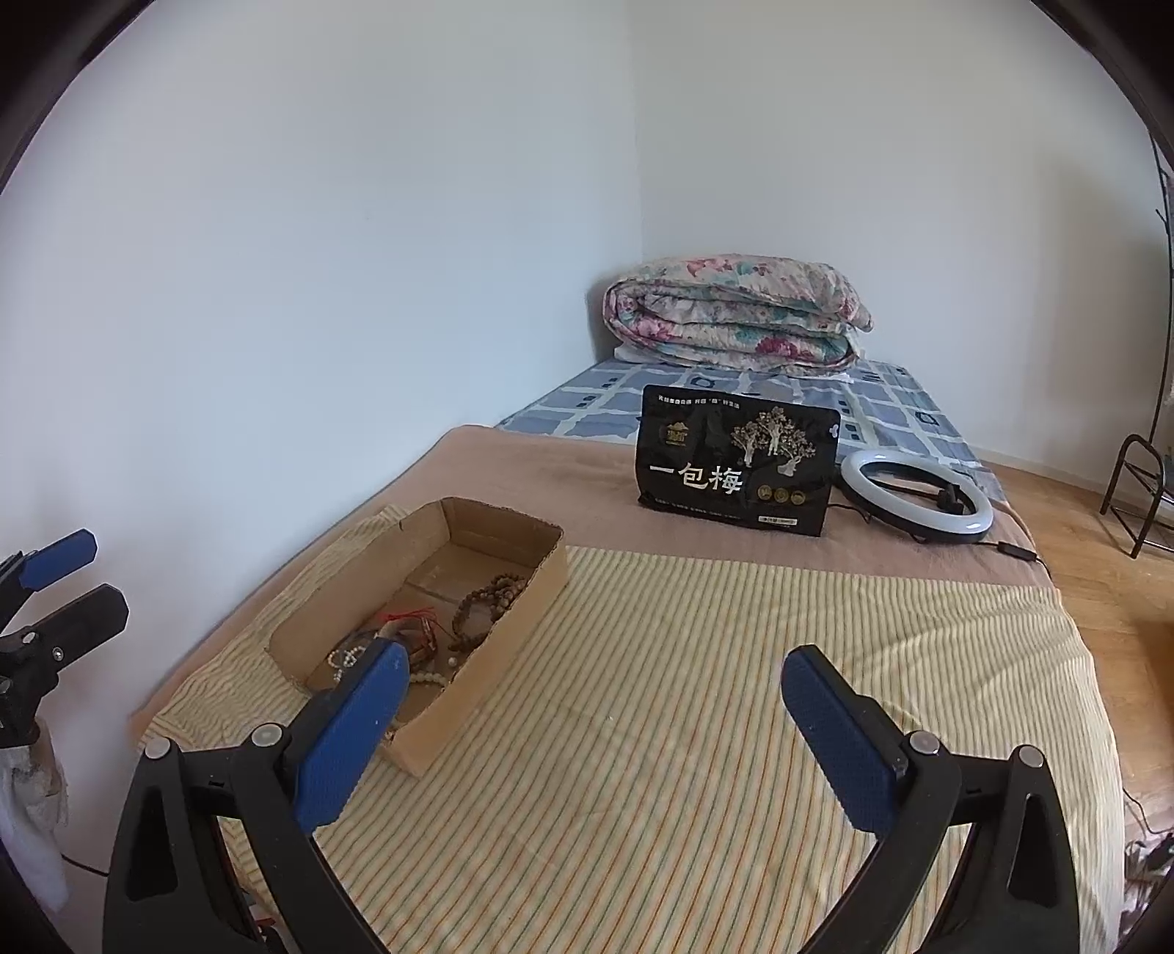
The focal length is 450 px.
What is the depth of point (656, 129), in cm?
120.4
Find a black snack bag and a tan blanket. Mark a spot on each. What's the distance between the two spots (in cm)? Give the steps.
Black snack bag: pixel (752, 461), depth ≈ 49.0 cm
Tan blanket: pixel (580, 485), depth ≈ 61.8 cm
Offset in the image plane ≈ 19.9 cm
Depth offset = 61.8 − 49.0 = 12.8 cm
Distance = √(offset in the image plane² + depth offset²) = √(19.9² + 12.8²) = 23.7 cm
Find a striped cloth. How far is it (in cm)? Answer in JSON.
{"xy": [633, 793], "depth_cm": 25.7}
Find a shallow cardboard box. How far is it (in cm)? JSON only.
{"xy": [454, 544], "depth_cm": 49.8}
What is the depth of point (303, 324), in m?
0.464
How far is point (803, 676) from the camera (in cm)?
9.5
